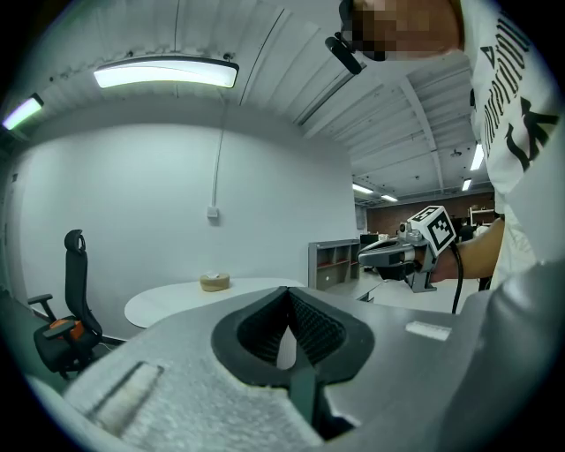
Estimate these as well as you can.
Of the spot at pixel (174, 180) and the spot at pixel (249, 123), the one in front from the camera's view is the spot at pixel (174, 180).
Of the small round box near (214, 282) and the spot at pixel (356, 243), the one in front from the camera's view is the small round box near (214, 282).
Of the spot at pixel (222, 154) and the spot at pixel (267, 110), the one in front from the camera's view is the spot at pixel (222, 154).
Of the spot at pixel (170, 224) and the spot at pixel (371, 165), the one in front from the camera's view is the spot at pixel (170, 224).
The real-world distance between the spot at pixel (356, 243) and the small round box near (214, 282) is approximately 177.8 cm.
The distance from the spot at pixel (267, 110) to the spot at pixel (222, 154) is 83.9 cm.
